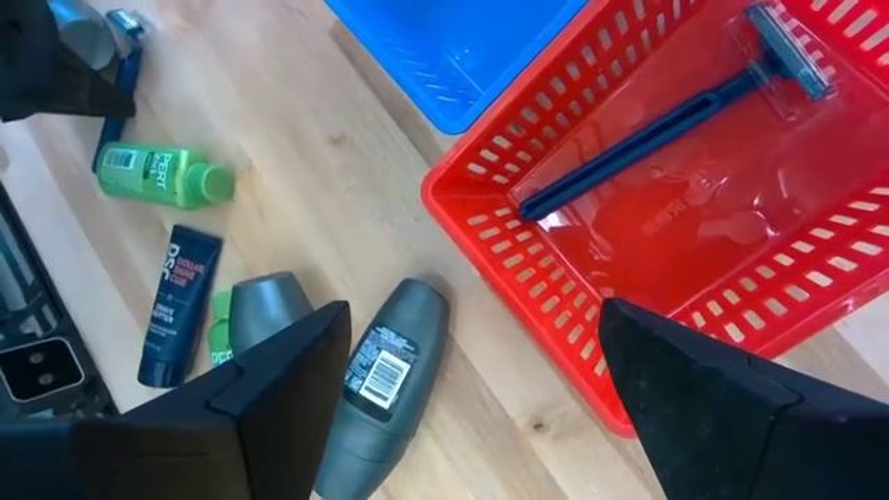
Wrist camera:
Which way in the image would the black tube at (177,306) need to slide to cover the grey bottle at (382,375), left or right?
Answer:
right
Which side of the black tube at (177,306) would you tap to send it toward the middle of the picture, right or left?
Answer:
left
